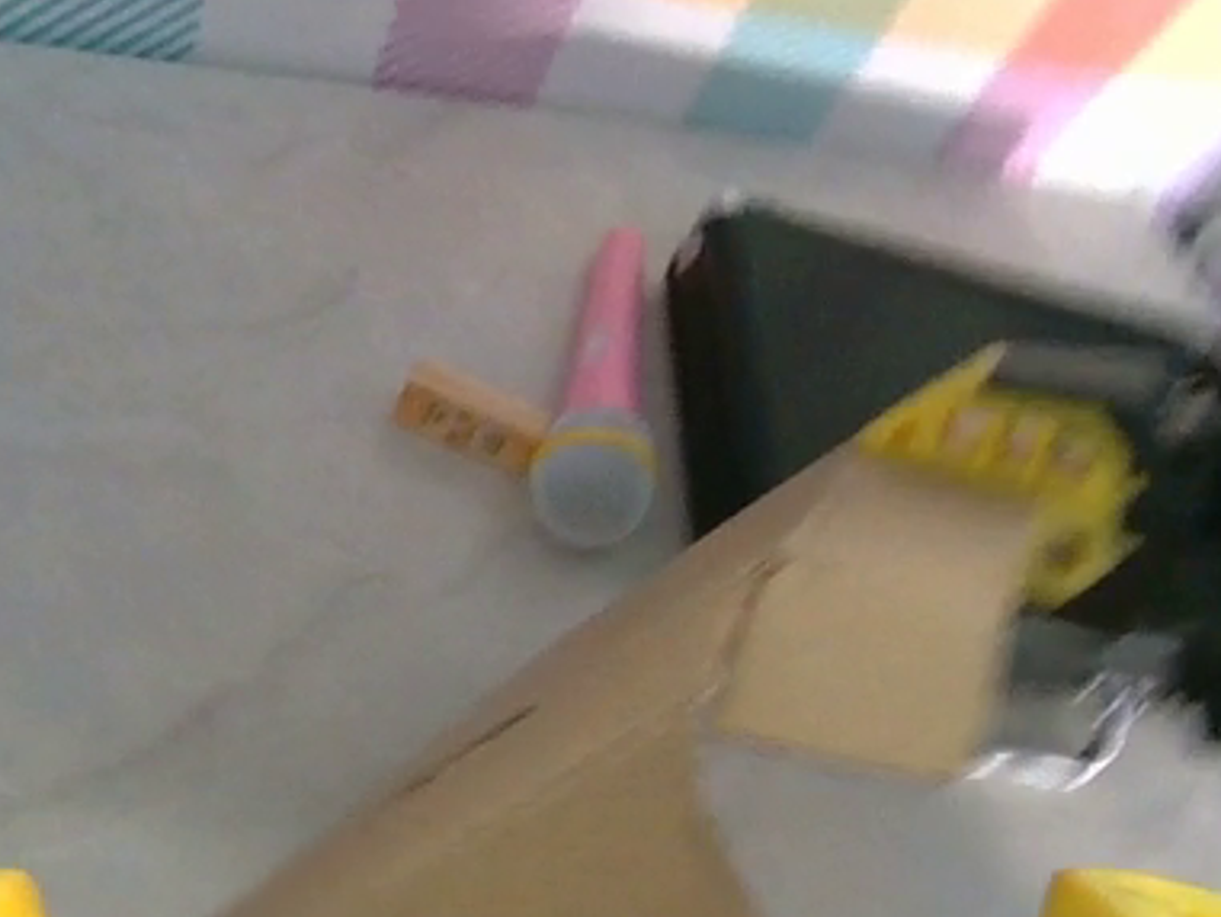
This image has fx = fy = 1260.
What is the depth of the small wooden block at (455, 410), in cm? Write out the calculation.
Actual span ≈ 5.8 cm
Edges: (405, 388), (537, 446)
Apparent span = √((537 − 405)² + (446 − 388)²) = 144 px
Distance = focal length × actual span / apparent span = 1260 × 5.8 / 144 = 50.8 cm
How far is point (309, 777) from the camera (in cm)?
43.4
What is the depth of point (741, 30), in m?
0.650
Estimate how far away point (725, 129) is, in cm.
71.1
